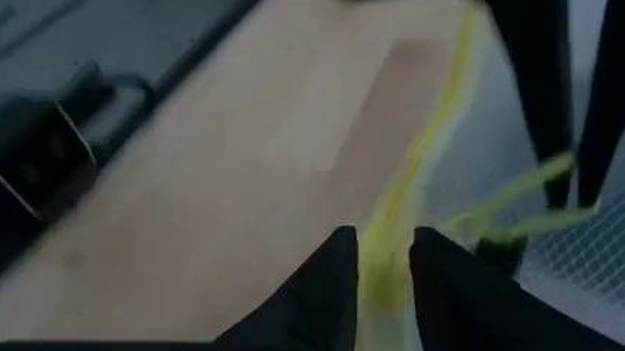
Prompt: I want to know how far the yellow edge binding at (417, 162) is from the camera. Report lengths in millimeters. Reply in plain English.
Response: In camera coordinates, the yellow edge binding at (417, 162) has a depth of 239 millimetres.

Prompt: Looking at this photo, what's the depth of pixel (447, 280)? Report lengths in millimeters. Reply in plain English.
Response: The distance from the camera to pixel (447, 280) is 77 millimetres.

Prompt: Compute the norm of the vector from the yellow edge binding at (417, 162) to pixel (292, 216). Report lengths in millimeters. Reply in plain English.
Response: A string stretched from the yellow edge binding at (417, 162) to pixel (292, 216) would measure 70 millimetres.

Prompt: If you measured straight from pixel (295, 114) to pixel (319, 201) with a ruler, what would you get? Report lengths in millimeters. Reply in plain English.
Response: The direct distance between pixel (295, 114) and pixel (319, 201) works out to 69 millimetres.

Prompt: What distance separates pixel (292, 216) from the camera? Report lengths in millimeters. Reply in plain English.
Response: From the viewpoint of this photo, pixel (292, 216) is 225 millimetres away.

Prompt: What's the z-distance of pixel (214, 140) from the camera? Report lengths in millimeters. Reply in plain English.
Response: From the viewpoint of this photo, pixel (214, 140) is 268 millimetres away.

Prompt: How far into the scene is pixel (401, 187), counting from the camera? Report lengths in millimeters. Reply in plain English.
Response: In camera coordinates, pixel (401, 187) has a depth of 229 millimetres.

